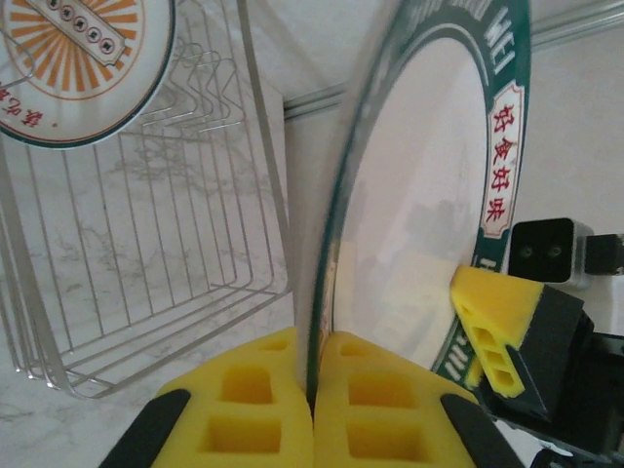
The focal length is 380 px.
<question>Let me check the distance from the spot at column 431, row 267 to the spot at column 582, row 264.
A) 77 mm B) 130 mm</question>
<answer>B) 130 mm</answer>
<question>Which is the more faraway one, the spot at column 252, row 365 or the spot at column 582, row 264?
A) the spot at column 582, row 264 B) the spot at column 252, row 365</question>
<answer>A) the spot at column 582, row 264</answer>
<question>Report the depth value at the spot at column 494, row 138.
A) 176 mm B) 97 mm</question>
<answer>A) 176 mm</answer>
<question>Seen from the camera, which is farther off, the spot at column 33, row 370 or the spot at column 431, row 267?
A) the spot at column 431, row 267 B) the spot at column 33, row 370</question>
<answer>B) the spot at column 33, row 370</answer>
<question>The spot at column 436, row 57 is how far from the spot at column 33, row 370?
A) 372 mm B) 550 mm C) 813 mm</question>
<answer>A) 372 mm</answer>
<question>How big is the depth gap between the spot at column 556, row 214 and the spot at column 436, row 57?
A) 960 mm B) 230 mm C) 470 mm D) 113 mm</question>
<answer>C) 470 mm</answer>
